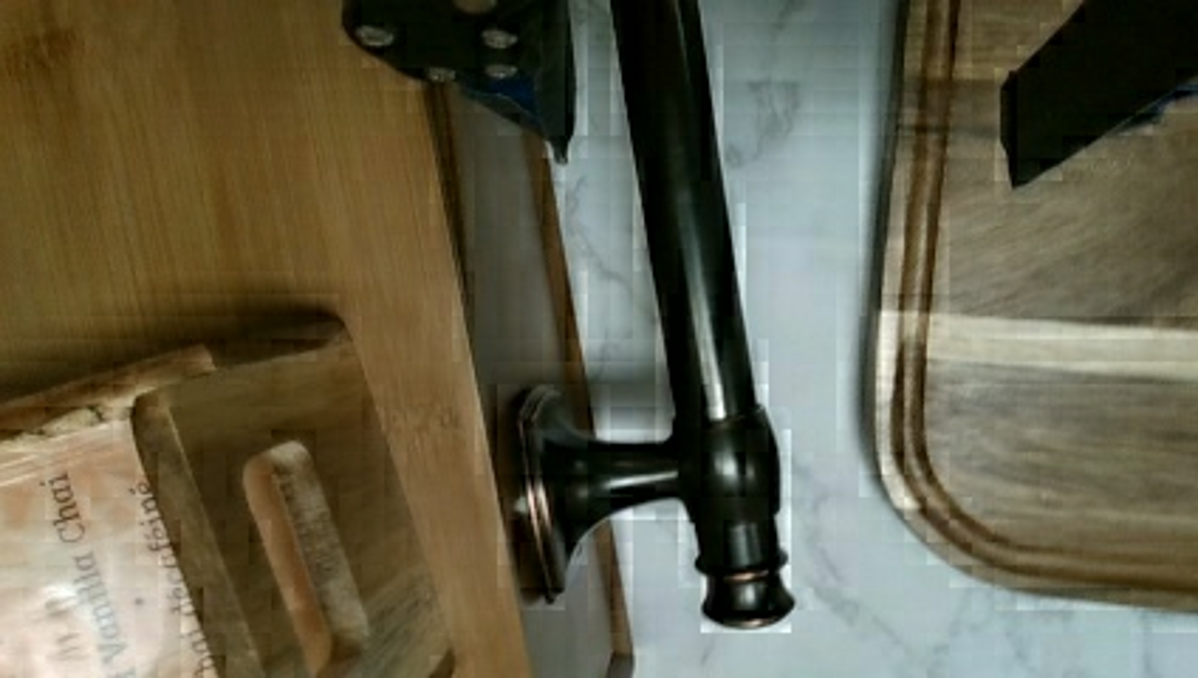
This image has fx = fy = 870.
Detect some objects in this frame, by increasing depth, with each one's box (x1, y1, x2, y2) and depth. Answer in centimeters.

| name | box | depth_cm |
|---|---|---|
| wooden block with slot | [133, 333, 452, 678] | 14.6 |
| wooden cutting board | [0, 0, 531, 678] | 18.6 |
| wooden cutting board | [873, 0, 1198, 610] | 27.5 |

